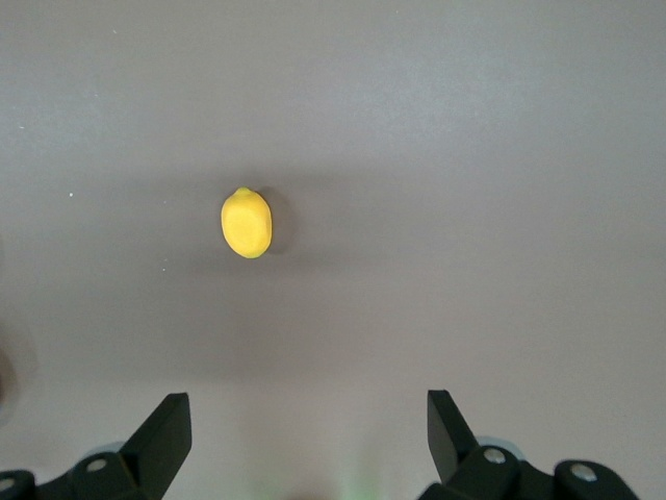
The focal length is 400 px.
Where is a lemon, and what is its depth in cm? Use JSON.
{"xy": [247, 223], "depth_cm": 49.7}
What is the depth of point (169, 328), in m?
0.604
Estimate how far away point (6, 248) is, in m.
0.582
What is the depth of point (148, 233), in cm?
56.5
